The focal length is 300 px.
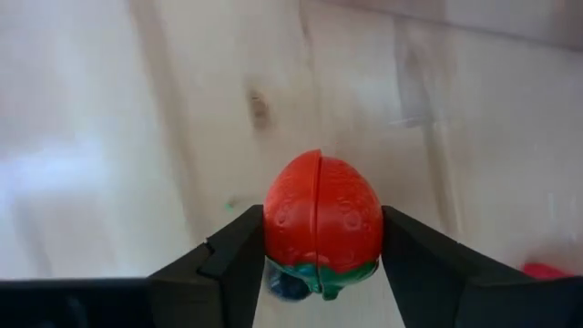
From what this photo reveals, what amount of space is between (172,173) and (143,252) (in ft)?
0.151

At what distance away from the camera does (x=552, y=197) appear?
0.121m

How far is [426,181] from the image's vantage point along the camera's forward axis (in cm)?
12.7

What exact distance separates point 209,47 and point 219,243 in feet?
0.313

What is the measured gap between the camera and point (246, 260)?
0.075 meters

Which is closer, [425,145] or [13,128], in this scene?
[425,145]

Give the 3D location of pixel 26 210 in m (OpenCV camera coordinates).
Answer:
(-0.144, 0.023, 0.157)

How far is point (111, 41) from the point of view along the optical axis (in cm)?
13.8

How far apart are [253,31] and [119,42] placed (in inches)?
2.56

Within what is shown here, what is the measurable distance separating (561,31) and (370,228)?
108mm

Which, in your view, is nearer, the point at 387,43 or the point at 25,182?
the point at 387,43

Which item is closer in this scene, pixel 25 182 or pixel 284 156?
pixel 284 156

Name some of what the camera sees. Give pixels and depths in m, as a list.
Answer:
- red toy strawberry (321, 219): 0.088 m

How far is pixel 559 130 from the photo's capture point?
0.117m

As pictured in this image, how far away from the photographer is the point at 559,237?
12.3 centimetres

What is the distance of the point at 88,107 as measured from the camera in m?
0.144

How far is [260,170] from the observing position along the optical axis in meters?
0.137

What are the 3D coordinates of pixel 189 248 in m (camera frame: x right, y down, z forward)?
(-0.052, 0.041, 0.148)
